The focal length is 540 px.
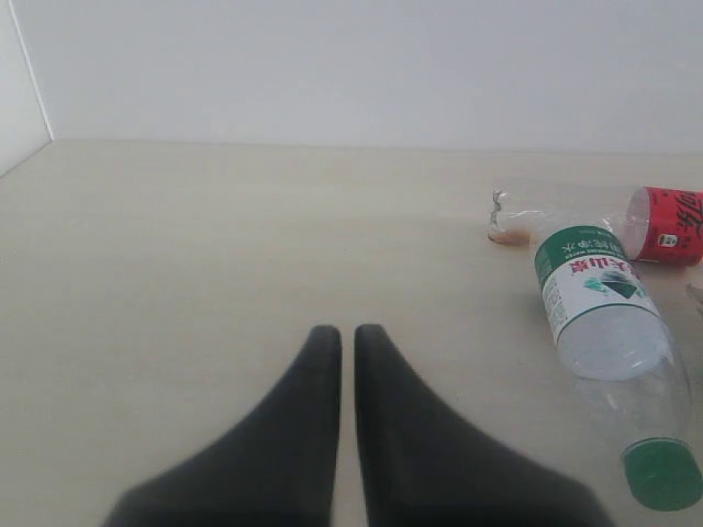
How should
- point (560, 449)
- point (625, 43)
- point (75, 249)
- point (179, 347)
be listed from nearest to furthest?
point (560, 449) → point (179, 347) → point (75, 249) → point (625, 43)

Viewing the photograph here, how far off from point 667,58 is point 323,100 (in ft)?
1.243

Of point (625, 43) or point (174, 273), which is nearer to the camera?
point (174, 273)

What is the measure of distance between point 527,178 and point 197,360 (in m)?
0.421

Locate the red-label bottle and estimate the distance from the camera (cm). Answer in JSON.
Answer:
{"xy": [648, 223], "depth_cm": 43.3}

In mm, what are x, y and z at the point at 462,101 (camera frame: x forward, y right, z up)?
(639, 134, 162)

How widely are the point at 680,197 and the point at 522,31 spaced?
0.254m

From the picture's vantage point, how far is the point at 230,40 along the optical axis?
2.027 ft

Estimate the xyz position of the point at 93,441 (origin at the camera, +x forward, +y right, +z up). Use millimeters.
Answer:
(319, -149, -119)

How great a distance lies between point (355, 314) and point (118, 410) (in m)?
0.174

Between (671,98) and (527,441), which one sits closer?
(527,441)

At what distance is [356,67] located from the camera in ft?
2.050

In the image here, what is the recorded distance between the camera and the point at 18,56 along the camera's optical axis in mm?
637

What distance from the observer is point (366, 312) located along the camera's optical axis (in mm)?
420

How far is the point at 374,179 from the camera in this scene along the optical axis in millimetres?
611

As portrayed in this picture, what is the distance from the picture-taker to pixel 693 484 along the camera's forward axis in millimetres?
249

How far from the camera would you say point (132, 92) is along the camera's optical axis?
66.6 centimetres

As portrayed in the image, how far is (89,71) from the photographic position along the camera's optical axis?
0.656 m
